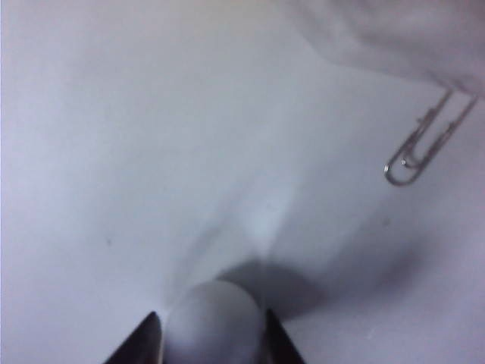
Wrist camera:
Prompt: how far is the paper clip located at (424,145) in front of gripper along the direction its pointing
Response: 2 centimeters

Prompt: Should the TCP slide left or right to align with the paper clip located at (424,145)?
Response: right

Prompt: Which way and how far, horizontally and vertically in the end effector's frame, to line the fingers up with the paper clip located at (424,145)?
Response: right: 5 centimeters / up: 4 centimeters

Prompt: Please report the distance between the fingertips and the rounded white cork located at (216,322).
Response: 1 centimeter

